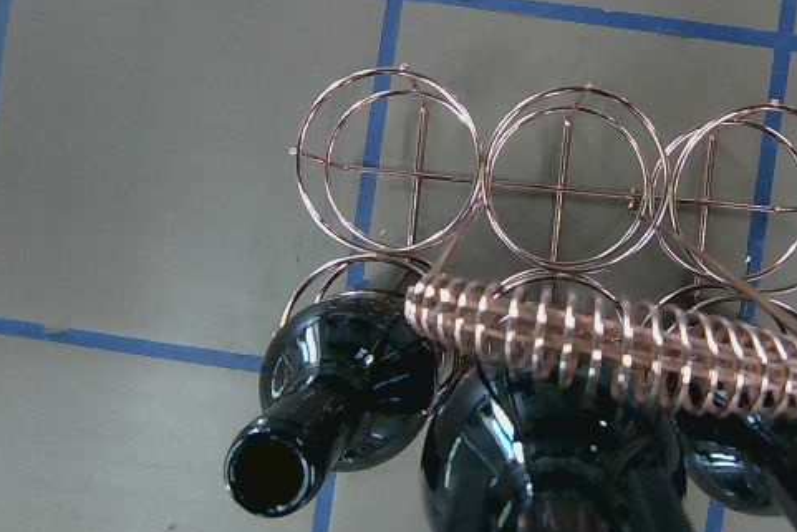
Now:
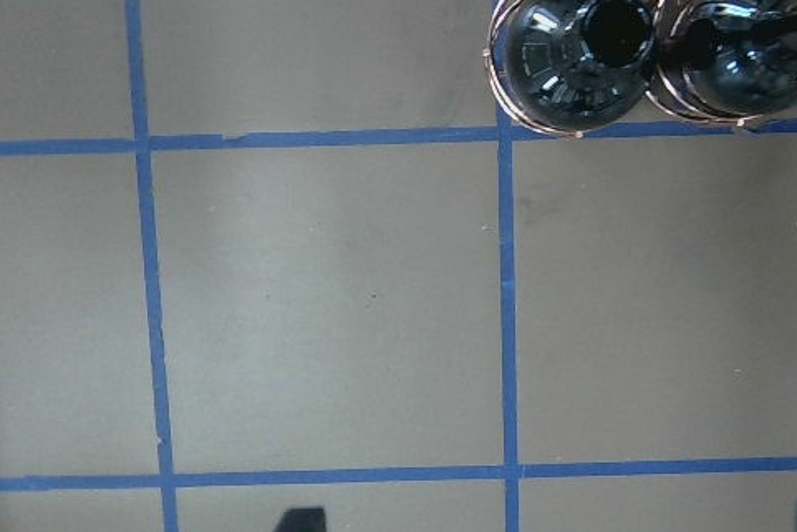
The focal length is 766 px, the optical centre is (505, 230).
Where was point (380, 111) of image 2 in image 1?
[213, 330]
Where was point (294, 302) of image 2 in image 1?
[84, 517]
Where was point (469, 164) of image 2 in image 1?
hidden
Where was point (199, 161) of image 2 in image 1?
[15, 348]
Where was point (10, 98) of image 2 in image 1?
out of view
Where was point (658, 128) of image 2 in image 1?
hidden
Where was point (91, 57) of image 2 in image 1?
out of view
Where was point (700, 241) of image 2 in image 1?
out of view
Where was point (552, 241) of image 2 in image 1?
[374, 504]
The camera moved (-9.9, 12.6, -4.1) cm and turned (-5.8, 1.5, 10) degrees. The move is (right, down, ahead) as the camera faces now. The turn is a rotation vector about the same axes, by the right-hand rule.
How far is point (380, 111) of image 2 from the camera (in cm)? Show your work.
Match in image 1: (213, 330)
Lens distortion: small
Corrected for the turn = (213, 330) rotated by (5.8, -1.5, -10) degrees = (208, 304)
Disparity in y = 304 - 111 = 193 px
Pixels from centre = 304 - 230 = 74 px
Depth = (focal length * move down - pixels from centre * move ahead) / disparity = (766 * 12.6 - 74 * (-4.1)) / 193 = (9651.6 - (-303.4)) / 193 = 9955 / 193 = 51.6 cm
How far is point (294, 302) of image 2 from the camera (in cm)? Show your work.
Match in image 1: (84, 517)
Lens distortion: small
Corrected for the turn = (84, 517) rotated by (5.8, -1.5, -10) degrees = (122, 503)
Disparity in y = 503 - 302 = 201 px
Pixels from centre = 503 - 230 = 273 px
Depth = (focal length * move down - pixels from centre * move ahead) / disparity = (766 * 12.6 - 273 * (-4.1)) / 201 = (9651.6 - (-1119.3)) / 201 = 10770.9 / 201 = 53.6 cm
